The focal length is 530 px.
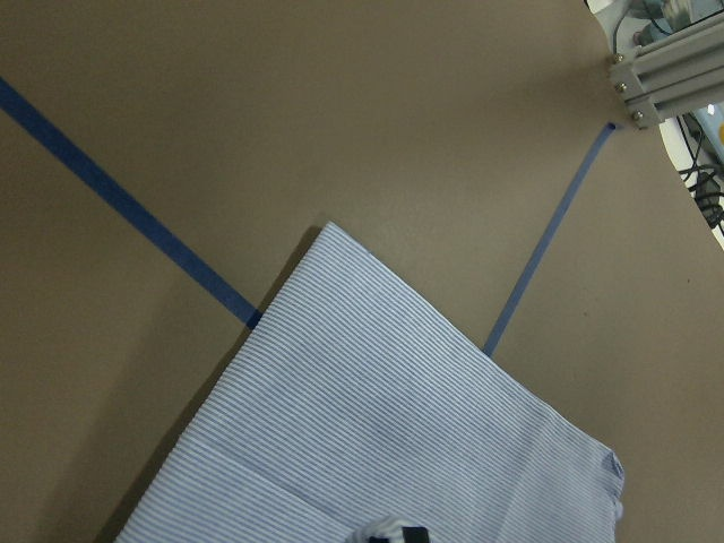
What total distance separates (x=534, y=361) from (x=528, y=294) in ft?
0.163

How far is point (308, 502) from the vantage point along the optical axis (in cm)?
27.4

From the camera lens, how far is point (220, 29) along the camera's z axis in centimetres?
28.2

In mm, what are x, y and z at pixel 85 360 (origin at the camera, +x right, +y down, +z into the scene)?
(-123, 38, 233)

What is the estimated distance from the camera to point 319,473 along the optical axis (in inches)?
10.94

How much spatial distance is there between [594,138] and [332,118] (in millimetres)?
264

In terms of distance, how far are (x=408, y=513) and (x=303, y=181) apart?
203 mm

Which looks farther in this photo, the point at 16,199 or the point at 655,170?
the point at 655,170

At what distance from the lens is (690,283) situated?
1.751 feet

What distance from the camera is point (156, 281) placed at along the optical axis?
251 mm

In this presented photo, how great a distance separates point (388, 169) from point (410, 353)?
0.381 feet

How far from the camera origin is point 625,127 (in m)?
0.483

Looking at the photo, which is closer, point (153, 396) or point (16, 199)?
point (16, 199)

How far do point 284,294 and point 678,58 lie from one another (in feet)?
1.243

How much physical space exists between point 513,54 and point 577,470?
0.327m

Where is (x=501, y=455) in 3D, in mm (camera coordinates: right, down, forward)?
(96, 125, 363)

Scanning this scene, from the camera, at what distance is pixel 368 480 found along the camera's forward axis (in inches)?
11.55

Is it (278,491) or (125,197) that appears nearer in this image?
(125,197)

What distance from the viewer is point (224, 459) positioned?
10.15 inches

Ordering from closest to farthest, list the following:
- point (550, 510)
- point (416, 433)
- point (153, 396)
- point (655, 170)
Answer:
point (153, 396), point (416, 433), point (550, 510), point (655, 170)

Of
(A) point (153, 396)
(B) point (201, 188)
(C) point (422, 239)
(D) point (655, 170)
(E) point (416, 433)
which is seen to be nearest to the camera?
(A) point (153, 396)

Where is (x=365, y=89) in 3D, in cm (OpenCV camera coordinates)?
(0.2, -11.6, 33.0)

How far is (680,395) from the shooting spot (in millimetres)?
506
